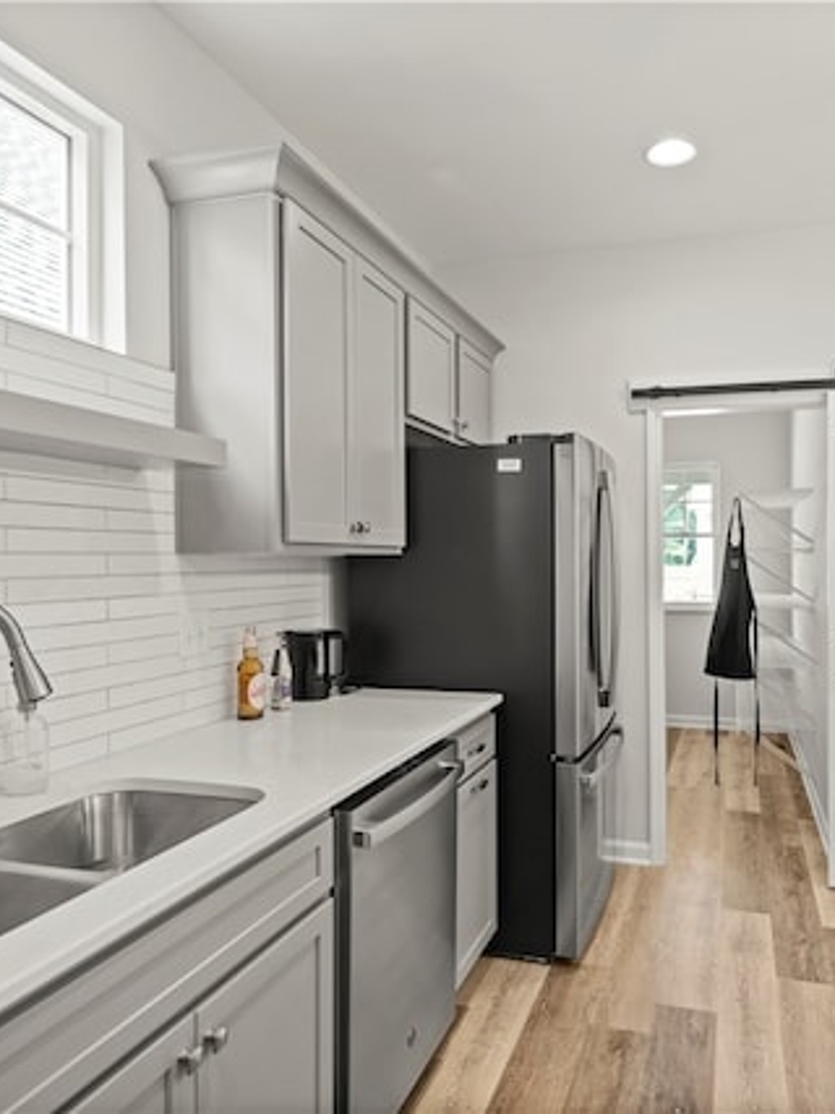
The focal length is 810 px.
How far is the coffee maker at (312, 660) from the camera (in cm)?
264.6
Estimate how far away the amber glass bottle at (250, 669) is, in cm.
236.3
